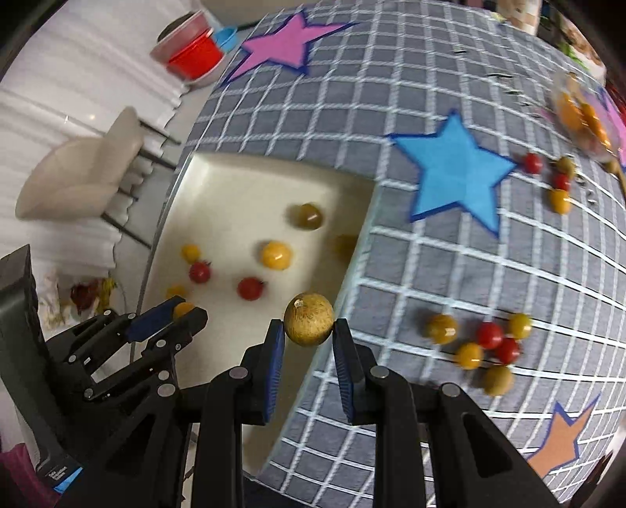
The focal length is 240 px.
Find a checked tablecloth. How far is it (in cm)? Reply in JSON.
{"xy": [430, 274], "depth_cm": 17.0}
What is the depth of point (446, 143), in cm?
17.2
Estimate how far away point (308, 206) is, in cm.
18.7
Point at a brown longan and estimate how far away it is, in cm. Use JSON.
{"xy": [308, 319], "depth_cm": 10.9}
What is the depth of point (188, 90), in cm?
117.0
